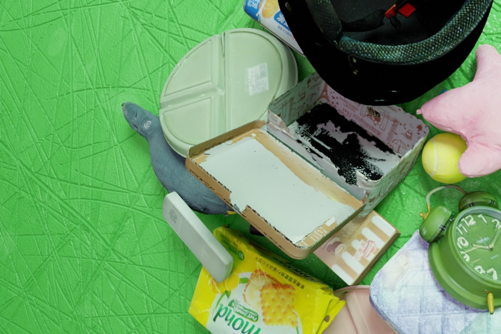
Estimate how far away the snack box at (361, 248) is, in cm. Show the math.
Edge pixels: (383, 217), (333, 272)
Physical size parallel to the image plane ≈ 10.0 cm
Size in pixels = sqrt((383 - 333)^2 + (272 - 217)^2) = 74 px
Focal length ≈ 500 px
Depth = focal length * physical size / size in pixels = 500 * 10.0 / 74 = 67.6 cm
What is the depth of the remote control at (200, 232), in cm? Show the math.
Edge pixels: (164, 198), (229, 275)
Physical size parallel to the image plane ≈ 14.8 cm
Size in pixels = sqrt((229 - 164)^2 + (275 - 198)^2) = 101 px
Depth = focal length * physical size / size in pixels = 500 * 14.8 / 101 = 73.3 cm
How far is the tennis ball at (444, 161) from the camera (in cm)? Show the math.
Edge pixels: (444, 132), (444, 183)
Physical size parallel to the image plane ≈ 6.5 cm
Size in pixels = 183 - 132 = 51 px
Depth = focal length * physical size / size in pixels = 500 * 6.5 / 51 = 63.7 cm
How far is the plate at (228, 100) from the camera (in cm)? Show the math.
Edge pixels: (159, 119), (292, 53)
Physical size parallel to the image plane ≈ 21.9 cm
Size in pixels = sqrt((292 - 159)^2 + (119 - 53)^2) = 148 px
Depth = focal length * physical size / size in pixels = 500 * 21.9 / 148 = 74.0 cm
